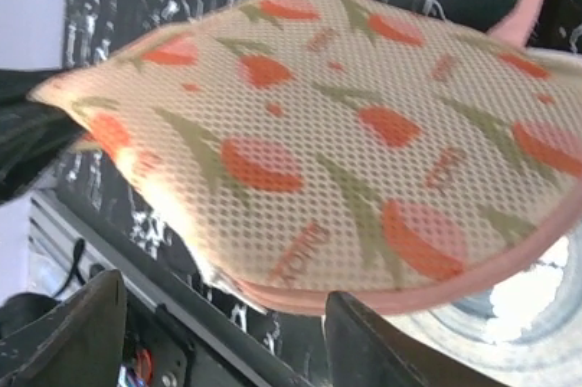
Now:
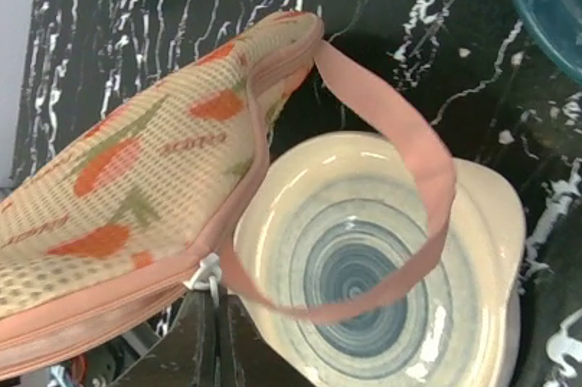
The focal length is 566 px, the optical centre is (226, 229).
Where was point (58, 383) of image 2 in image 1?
[121, 385]
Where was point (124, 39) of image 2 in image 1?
[173, 6]
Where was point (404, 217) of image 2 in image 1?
hidden
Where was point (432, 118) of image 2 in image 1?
[577, 26]
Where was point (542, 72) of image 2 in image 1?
out of view
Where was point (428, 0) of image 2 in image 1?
out of view
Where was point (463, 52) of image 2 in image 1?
out of view
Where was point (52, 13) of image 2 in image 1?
out of view
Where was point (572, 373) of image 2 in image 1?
out of view
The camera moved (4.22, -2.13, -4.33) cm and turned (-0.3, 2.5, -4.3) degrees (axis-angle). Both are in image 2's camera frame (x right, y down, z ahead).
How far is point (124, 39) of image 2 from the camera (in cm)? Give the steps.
In image 1: (173, 6)
Lens distortion: small
Corrected for the turn = (173, 6) rotated by (0.3, -2.5, 4.3) degrees = (165, -3)
Shift in y = -3 − 39 = -42 px
Pixels from centre = -3 − 229 = -232 px
Depth = (focal length × move down − pixels from centre × move ahead) / shift = (566 × (-2.13) − (-232) × (-4.33)) / (-42) = (-1205.58 − 1004.56) / (-42) = -2210.14 / (-42) = 52.6 cm
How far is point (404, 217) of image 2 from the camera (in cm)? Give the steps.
In image 1: hidden, so can't triangulate
Estimated depth ≈ 29.9 cm
